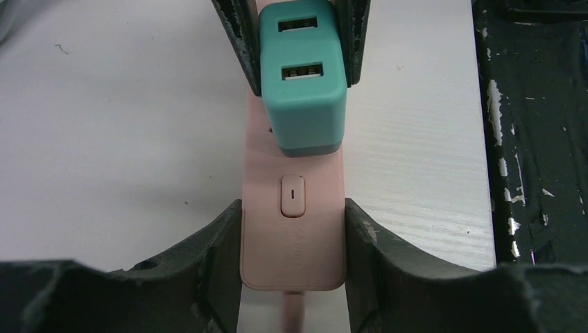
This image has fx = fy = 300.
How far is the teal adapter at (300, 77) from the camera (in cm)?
8.9
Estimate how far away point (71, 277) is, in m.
0.036
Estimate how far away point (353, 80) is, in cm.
10.5
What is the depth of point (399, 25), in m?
0.218
